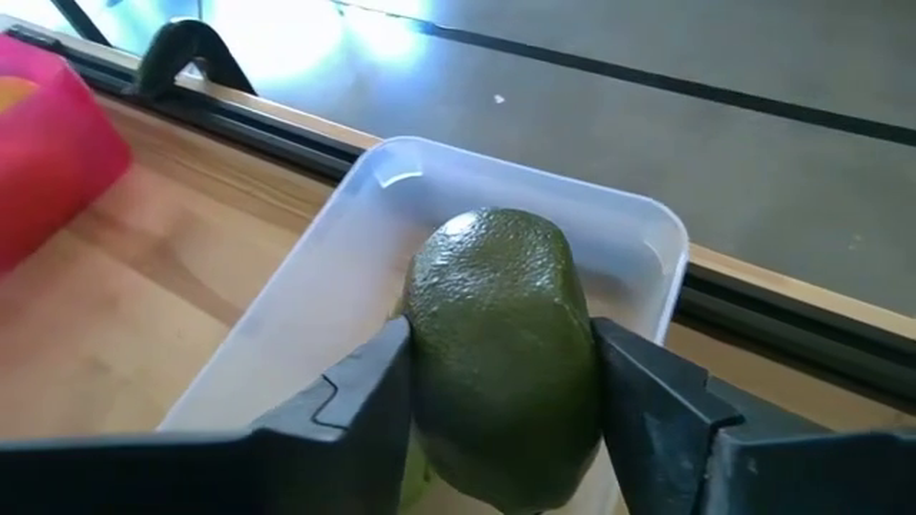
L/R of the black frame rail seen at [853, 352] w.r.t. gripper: Right
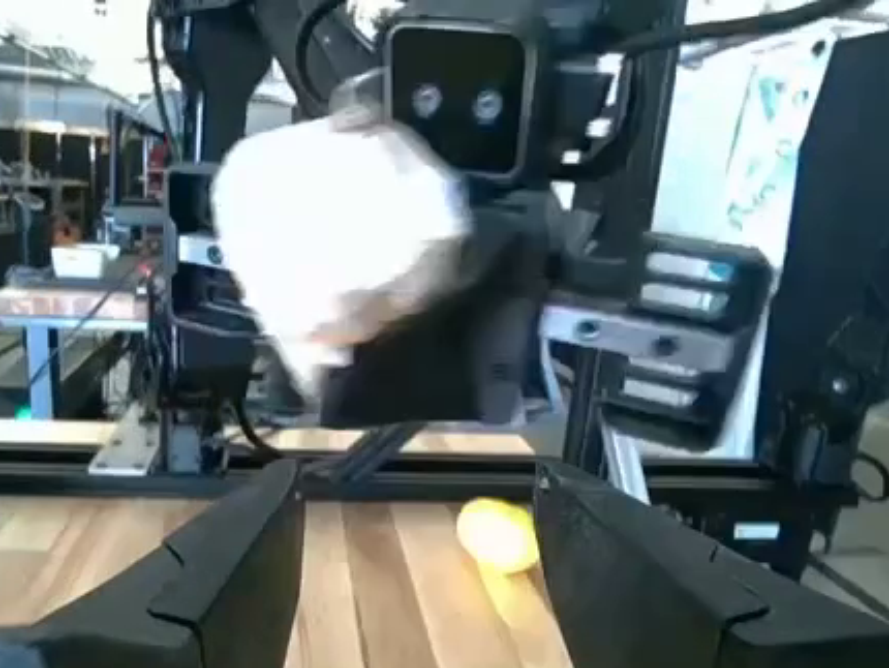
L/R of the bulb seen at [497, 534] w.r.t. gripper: Right
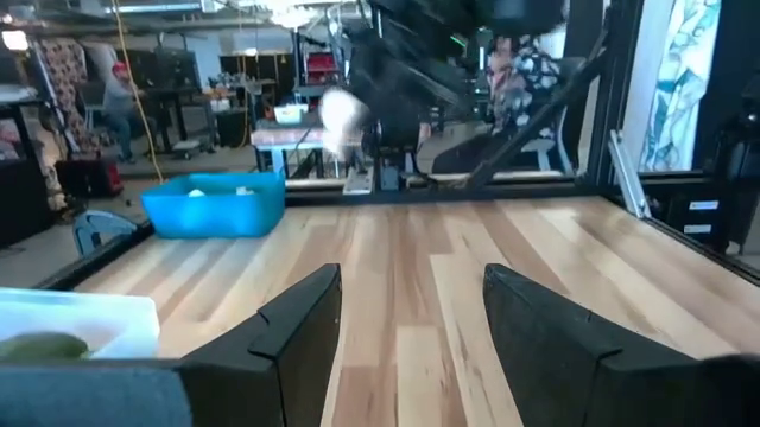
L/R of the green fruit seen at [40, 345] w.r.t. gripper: Left
